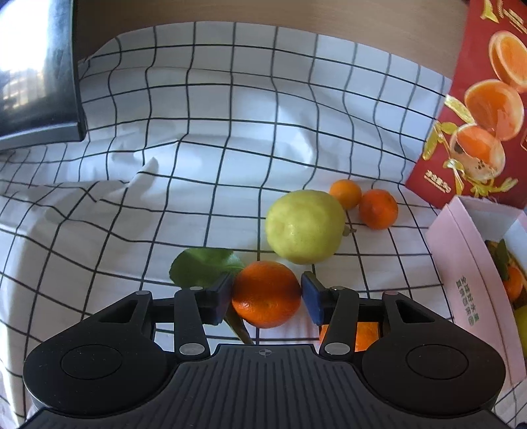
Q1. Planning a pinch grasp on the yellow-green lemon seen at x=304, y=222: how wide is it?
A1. 6.1 centimetres

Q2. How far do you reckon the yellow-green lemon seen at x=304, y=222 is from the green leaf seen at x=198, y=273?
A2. 8.3 centimetres

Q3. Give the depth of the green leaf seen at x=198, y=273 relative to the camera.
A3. 16.7 centimetres

